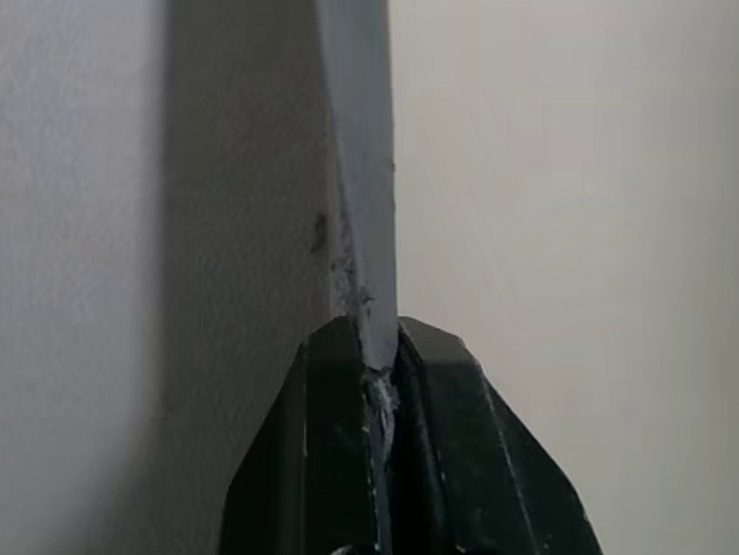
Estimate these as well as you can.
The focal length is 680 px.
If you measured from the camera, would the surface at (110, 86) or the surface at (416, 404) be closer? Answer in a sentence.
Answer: The surface at (110, 86) and the surface at (416, 404) differ in depth, and the closer of them is the surface at (416, 404).
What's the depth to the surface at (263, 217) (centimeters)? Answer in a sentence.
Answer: The surface at (263, 217) is at a depth of 11.9 cm.
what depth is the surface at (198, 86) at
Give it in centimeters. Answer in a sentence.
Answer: The surface at (198, 86) lies at roughly 12.4 cm from the camera.
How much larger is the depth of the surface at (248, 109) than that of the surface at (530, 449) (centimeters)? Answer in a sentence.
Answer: How much farther the surface at (248, 109) is than the surface at (530, 449) from the camera: 5.6 cm.
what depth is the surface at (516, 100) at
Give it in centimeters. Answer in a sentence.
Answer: From the look of it, the surface at (516, 100) is 15.0 cm from the camera.
